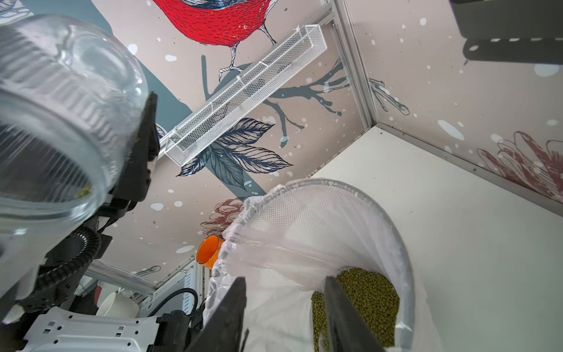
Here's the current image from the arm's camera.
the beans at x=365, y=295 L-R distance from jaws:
Right: 15 cm
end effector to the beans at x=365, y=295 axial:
18 cm
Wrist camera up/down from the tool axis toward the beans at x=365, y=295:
Down
